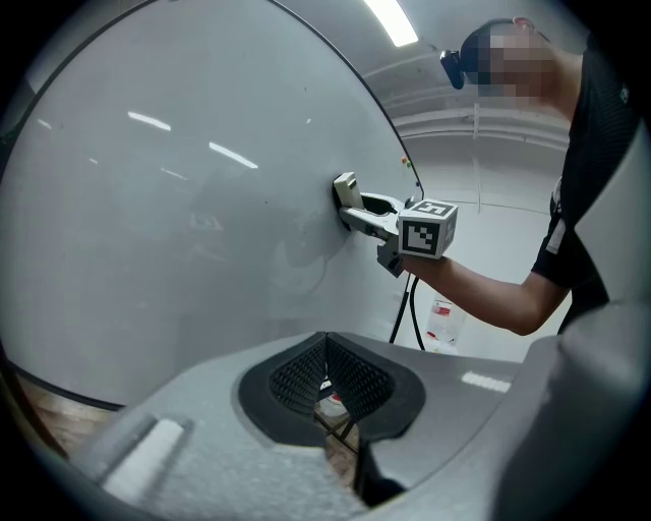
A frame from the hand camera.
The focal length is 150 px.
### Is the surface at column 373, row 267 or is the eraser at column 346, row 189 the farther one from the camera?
the surface at column 373, row 267

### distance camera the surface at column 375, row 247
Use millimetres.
around 443 millimetres

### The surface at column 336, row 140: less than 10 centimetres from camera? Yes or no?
no

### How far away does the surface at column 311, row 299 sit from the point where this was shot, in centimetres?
around 29.4 centimetres

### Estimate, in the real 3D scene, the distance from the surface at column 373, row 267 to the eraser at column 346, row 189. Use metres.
around 0.257 metres

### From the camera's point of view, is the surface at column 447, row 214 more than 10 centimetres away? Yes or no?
yes

